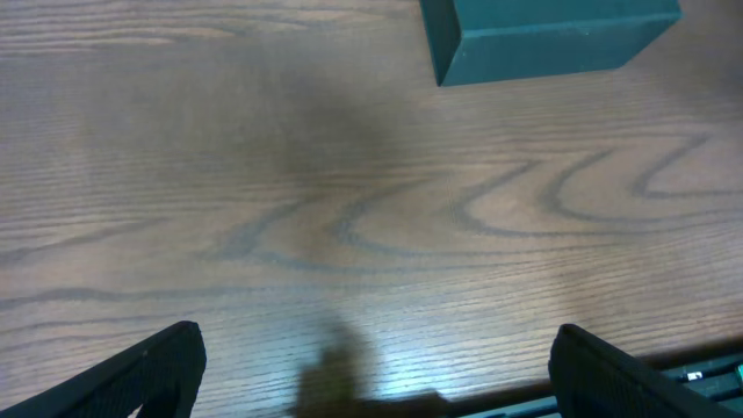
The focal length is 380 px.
need to line up on the small blue box at (499, 40), how much each way right 10.8 cm, up 6.1 cm
Along the tool's pointing axis, how far past the tip is the small blue box at (499, 40)? 28.4 cm
